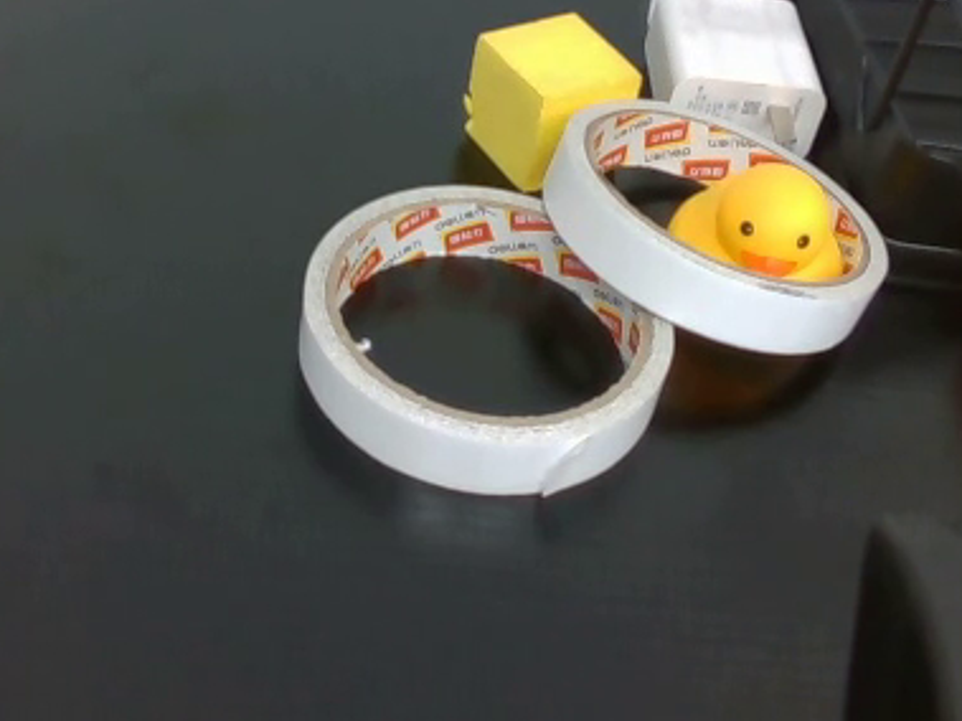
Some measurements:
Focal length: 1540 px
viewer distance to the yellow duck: 39.5 cm
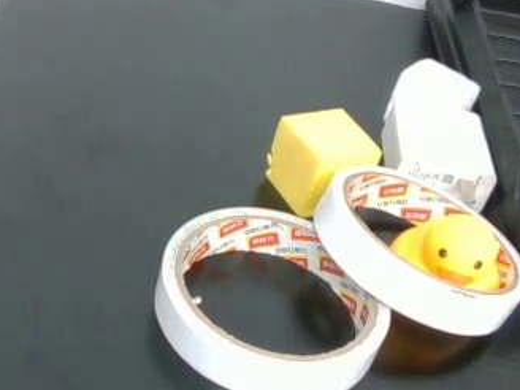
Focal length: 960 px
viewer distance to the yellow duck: 39.3 cm
